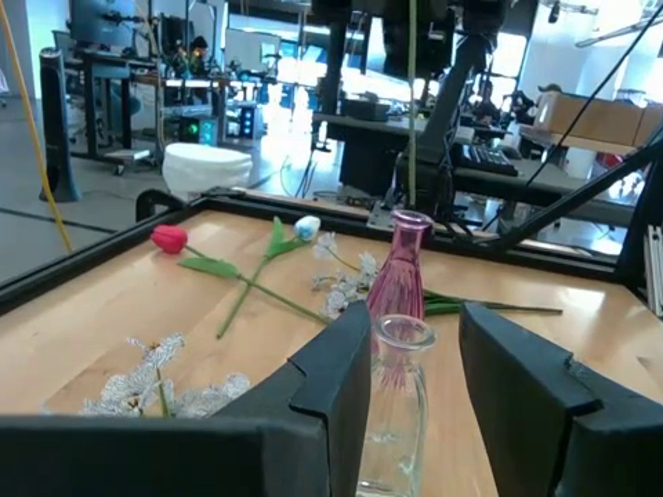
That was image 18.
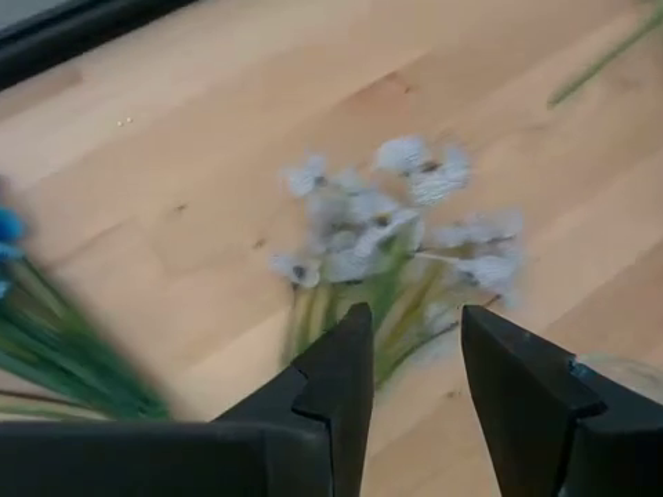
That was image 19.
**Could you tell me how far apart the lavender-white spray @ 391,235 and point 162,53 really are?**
0.194m

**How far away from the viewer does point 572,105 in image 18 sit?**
2.066m

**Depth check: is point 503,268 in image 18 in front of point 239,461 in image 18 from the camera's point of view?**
No

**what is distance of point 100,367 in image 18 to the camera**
0.383m

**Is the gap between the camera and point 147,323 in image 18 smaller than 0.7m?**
Yes

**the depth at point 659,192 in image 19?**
0.282m

